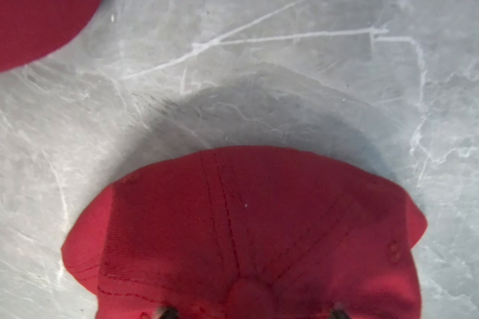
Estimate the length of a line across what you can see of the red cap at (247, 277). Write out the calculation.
Physical size ≈ 17.9 cm
Edge pixels: (75, 277), (416, 277)
Apparent size = 416 - 75 = 341 px
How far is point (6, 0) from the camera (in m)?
0.094
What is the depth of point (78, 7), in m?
0.107
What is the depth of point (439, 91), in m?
0.138
